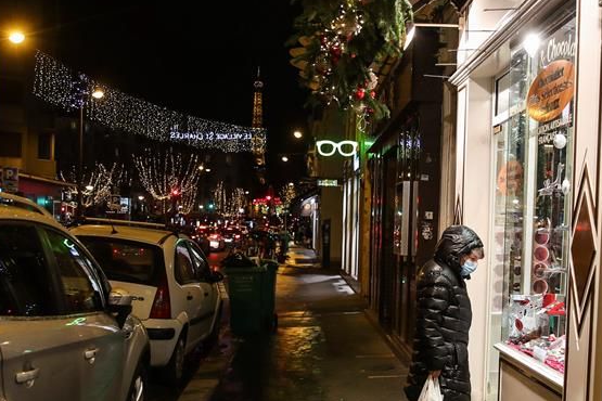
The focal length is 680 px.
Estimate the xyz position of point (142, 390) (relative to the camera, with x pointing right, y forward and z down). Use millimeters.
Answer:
(-1340, 5960, 1629)

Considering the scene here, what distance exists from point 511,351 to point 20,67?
39210 millimetres

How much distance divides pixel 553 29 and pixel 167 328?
5.23 metres

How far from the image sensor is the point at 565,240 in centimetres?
521

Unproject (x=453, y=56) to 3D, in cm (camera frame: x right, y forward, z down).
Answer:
(175, 761, -164)

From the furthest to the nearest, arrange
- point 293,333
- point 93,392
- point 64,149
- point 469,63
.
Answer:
point 64,149 → point 293,333 → point 469,63 → point 93,392

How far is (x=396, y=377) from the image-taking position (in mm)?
8422

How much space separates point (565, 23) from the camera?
486 centimetres

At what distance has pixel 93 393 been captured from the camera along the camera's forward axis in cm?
457

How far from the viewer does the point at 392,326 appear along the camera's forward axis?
1088 cm

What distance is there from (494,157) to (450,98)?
4.12ft

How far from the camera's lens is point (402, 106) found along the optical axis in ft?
32.5

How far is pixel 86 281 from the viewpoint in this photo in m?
5.03

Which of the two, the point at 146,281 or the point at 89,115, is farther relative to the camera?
the point at 89,115

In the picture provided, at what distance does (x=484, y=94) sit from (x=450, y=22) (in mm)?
1381

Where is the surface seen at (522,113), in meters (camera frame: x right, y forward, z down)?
(2.06, 6.14, -0.81)

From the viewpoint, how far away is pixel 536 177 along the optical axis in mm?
5889

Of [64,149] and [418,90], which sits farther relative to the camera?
[64,149]

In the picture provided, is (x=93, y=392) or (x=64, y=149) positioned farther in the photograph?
(x=64, y=149)

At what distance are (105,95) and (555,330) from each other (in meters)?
40.7

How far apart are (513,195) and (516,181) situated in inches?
5.8

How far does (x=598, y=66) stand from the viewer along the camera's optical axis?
12.4ft

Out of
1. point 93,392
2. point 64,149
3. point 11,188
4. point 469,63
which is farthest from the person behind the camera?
point 64,149
